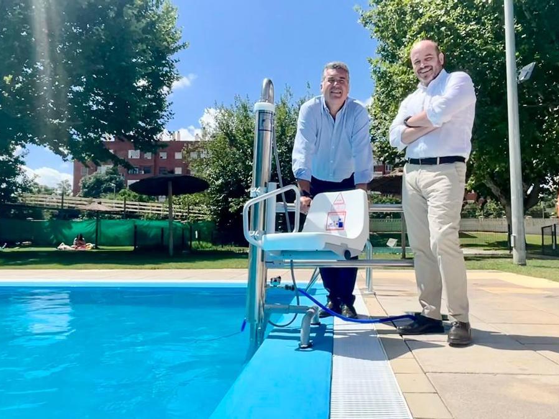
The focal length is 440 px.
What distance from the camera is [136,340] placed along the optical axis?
3.67m

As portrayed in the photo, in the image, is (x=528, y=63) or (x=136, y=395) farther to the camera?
(x=528, y=63)

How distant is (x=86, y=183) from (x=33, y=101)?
55787 mm

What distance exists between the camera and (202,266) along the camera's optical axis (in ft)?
31.7

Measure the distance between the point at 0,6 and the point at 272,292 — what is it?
13.4 metres

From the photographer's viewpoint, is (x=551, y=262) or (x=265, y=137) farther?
(x=551, y=262)

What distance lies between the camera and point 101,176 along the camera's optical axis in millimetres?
67850

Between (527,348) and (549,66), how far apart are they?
13.2 metres

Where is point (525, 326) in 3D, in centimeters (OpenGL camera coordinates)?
(163, -78, -285)

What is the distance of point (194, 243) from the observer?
1864 centimetres

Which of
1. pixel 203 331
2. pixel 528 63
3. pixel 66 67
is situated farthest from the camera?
pixel 66 67

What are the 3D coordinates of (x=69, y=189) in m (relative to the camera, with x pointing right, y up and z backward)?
(-35.41, 3.47, -77.86)

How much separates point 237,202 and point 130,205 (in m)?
13.6

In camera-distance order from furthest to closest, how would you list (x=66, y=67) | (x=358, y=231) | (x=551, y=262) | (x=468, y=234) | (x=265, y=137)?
(x=468, y=234), (x=66, y=67), (x=551, y=262), (x=265, y=137), (x=358, y=231)

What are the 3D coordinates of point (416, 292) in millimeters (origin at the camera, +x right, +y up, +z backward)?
(1550, -934, -4919)

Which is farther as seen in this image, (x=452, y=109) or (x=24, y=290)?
(x=24, y=290)

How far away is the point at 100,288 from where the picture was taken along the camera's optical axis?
19.8 ft

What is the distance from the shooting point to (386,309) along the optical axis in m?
3.62

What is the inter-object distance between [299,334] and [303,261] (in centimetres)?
48

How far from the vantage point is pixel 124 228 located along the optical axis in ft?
67.6

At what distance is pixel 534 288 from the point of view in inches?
206

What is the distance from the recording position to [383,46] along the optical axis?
17.2 m

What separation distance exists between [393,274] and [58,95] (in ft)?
42.6
